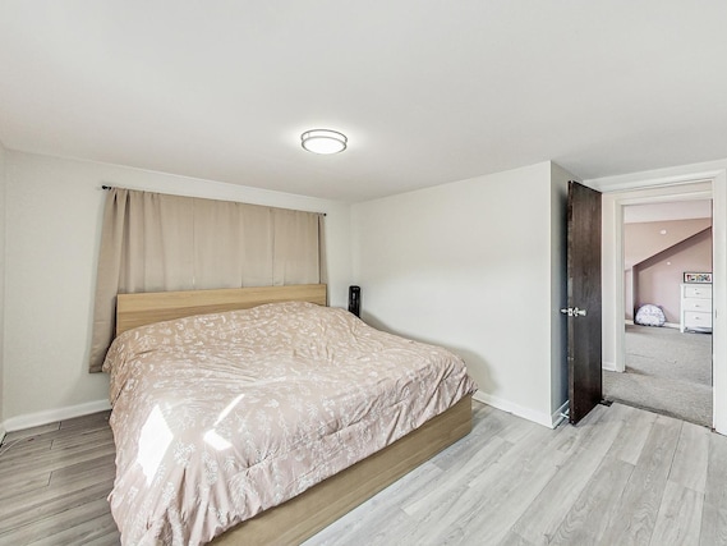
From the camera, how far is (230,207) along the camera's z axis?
351 cm

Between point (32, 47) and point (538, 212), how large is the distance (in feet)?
10.4

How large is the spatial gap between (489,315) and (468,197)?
1.17 metres

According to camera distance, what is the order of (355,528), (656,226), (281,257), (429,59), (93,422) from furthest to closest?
(656,226) → (281,257) → (93,422) → (355,528) → (429,59)

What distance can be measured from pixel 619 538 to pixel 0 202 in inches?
172

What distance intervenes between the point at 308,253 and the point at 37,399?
2.72 m

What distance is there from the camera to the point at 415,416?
2.15 m

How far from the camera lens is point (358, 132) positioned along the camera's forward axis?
6.92 feet

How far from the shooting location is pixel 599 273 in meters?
3.19

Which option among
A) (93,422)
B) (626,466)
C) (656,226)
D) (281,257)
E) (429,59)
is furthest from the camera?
(656,226)

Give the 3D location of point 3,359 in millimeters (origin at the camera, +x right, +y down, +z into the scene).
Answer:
(-2748, 662, 2546)

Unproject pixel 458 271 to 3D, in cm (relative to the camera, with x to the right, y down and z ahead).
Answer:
(97, -1, 336)

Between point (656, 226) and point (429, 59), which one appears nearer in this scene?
point (429, 59)

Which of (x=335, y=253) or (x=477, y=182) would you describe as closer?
(x=477, y=182)

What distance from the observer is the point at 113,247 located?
290 cm

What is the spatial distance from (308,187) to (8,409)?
3.12 meters

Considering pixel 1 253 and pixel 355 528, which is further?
pixel 1 253

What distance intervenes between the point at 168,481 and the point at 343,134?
201cm

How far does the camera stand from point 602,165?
2.74 m

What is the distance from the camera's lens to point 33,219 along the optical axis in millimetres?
2639

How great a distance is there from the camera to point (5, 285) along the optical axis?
2542 millimetres

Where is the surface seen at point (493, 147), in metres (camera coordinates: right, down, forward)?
(0.95, -0.91, 2.37)

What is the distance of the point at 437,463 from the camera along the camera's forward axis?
88.0 inches
